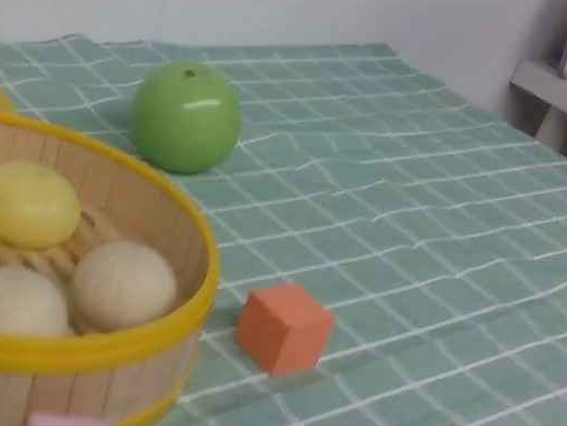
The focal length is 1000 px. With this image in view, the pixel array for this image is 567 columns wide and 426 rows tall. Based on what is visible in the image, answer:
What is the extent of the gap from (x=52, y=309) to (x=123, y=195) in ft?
0.465

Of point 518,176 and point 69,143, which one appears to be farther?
point 518,176

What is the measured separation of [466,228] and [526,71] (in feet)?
2.299

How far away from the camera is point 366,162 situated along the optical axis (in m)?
0.864

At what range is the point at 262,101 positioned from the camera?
3.009 ft

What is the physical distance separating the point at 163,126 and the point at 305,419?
10.33 inches

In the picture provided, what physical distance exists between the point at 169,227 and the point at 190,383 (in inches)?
3.48

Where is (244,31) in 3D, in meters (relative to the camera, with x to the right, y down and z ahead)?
(-0.040, -0.185, 1.035)

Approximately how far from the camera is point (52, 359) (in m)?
0.392

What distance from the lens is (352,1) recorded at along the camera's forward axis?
1127 millimetres

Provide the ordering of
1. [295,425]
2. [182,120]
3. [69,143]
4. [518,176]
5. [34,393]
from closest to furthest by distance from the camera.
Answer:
[34,393]
[295,425]
[69,143]
[182,120]
[518,176]

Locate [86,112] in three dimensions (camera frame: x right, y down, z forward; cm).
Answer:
(-15.0, -7.7, 75.5)

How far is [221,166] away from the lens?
0.753 meters

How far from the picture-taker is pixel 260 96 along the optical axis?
92.7 centimetres

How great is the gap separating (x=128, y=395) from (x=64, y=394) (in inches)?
1.36

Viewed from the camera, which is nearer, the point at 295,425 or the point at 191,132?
the point at 295,425

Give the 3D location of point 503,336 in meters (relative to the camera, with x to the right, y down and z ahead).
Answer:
(0.142, 0.081, 0.661)

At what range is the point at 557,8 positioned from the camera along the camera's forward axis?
143.3cm

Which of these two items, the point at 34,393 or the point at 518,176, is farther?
the point at 518,176

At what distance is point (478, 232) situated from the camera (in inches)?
31.68

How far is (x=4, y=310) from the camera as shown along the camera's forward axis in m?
0.414

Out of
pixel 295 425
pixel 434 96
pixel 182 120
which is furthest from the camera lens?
pixel 434 96

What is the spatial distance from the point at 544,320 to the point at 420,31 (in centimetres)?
61.4
